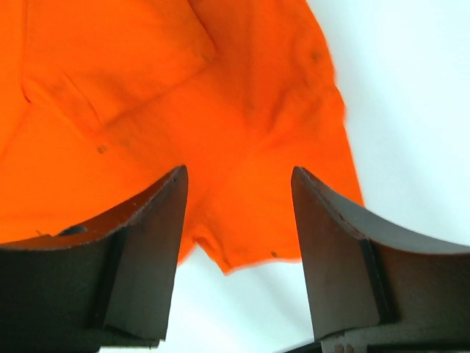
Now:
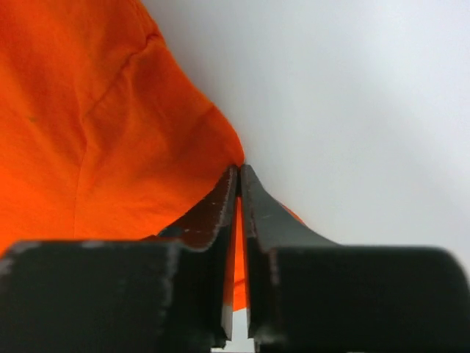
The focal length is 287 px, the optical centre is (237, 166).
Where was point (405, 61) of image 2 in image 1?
[435, 132]
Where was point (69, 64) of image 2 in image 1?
[268, 93]
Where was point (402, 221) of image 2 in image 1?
[416, 221]
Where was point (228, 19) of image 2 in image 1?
[356, 93]
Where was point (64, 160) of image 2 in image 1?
[238, 140]
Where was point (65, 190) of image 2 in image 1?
[230, 157]
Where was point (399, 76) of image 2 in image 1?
[431, 139]
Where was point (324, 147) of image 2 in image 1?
[384, 167]
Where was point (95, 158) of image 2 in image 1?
[259, 143]
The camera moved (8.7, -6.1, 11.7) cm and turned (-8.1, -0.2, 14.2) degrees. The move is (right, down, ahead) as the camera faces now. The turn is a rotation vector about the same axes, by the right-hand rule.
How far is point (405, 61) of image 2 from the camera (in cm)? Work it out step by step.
In image 1: (435, 132)
Lens distortion: small
Without the rotation = (435, 132) rotated by (8.1, 0.2, -14.2) degrees = (424, 40)
Shift in y = 40 − 61 = -21 px
Pixels from centre = 40 − 166 = -126 px
Depth = (focal length × move down − pixels from centre × move ahead) ÷ shift = (287 × (-6.1) − (-126) × 11.7) ÷ (-21) = (-1750.7 − (-1474.2)) ÷ (-21) = -276.5 ÷ (-21) = 13.2 cm
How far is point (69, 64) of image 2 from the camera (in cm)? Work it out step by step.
In image 1: (268, 93)
Lens distortion: small
Without the rotation = (268, 93) rotated by (8.1, 0.2, -14.2) degrees = (246, 42)
Shift in x = 246 − 69 = 177 px
Pixels from centre = 246 − 237 = 9 px
Depth = (focal length × move right − pixels from centre × move ahead) ÷ shift = (287 × 8.7 − 9 × 11.7) ÷ 177 = (2496.9 − 105.3) ÷ 177 = 2391.6 ÷ 177 = 13.5 cm
